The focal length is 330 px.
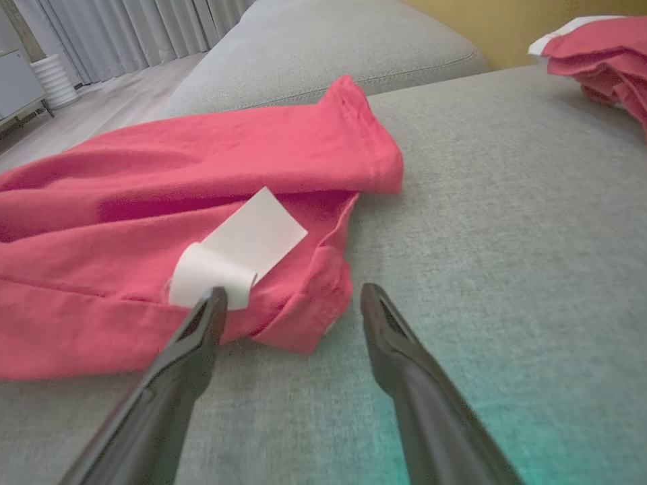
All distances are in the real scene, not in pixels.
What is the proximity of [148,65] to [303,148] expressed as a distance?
3.896m

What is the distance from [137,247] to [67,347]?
1.78 inches

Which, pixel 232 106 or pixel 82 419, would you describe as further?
pixel 232 106

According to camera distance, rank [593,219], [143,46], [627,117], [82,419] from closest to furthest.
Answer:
[82,419], [593,219], [627,117], [143,46]

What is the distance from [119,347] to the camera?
0.351 feet

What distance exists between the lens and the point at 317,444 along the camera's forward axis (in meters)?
0.092

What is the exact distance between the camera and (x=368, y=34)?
572mm

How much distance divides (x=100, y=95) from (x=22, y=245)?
3328 mm

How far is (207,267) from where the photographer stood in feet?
0.347

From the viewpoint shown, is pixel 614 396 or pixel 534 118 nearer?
pixel 614 396

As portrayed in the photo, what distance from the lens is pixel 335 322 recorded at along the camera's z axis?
12.1 centimetres

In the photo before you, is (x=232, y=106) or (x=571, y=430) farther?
(x=232, y=106)

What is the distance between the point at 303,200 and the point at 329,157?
2.8 centimetres

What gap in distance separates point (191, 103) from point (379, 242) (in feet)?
1.654

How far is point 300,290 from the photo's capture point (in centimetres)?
10.8

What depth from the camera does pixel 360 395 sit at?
0.333 feet

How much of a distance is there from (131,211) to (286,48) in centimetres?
54.3

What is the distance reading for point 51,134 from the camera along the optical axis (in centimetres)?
203.1

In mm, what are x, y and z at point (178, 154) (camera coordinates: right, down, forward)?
(-94, -57, 210)

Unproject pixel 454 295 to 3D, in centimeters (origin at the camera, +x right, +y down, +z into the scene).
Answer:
(4.7, 1.9, 12.4)

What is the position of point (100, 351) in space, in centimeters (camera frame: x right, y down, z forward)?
(-7.9, 3.9, 10.7)

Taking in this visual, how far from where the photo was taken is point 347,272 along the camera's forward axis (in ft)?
0.413

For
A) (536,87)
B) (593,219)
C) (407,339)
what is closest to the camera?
(407,339)
